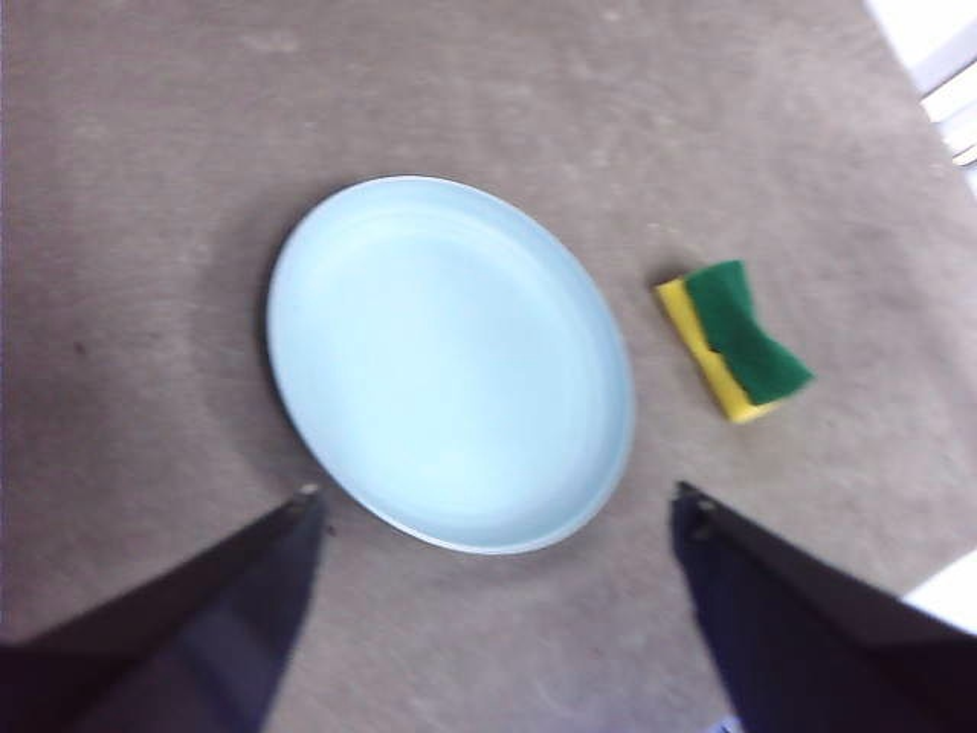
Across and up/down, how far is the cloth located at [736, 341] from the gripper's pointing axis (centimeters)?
You'd move 15.3cm to the right and 7.2cm down.
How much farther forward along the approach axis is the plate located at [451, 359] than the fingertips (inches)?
9.7in along the approach axis.
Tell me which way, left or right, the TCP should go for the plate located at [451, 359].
Left, no doubt.
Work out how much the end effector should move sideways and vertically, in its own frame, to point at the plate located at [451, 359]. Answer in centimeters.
Move 2.8cm to the left and 5.6cm down.
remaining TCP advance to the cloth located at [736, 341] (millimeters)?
327mm.
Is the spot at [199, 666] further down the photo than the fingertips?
Yes.
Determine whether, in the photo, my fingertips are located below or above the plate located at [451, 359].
The fingertips appear below the plate located at [451, 359] in the photo.
